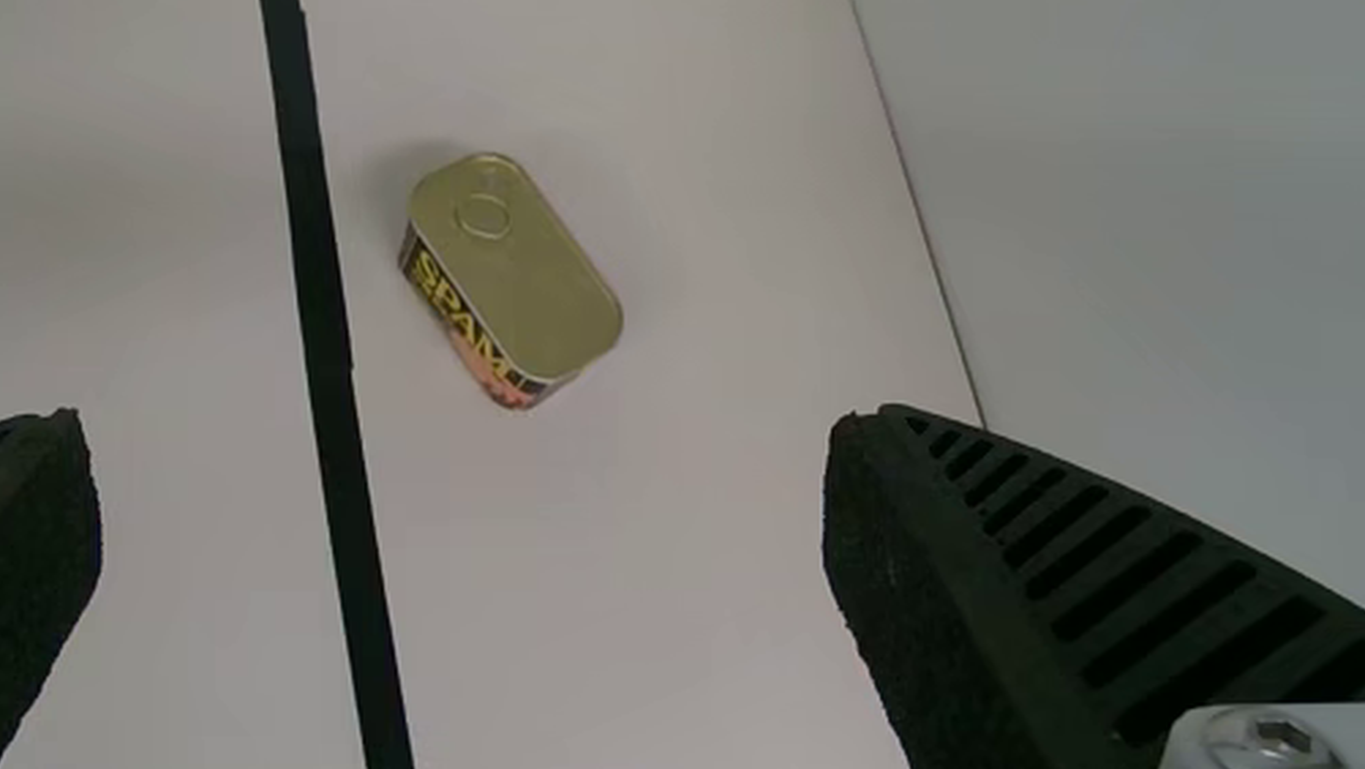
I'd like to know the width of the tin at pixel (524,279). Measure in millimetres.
Approximately 64 mm.
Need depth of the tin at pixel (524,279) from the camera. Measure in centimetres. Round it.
Approximately 43 cm.
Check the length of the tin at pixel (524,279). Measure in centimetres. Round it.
Approximately 10 cm.
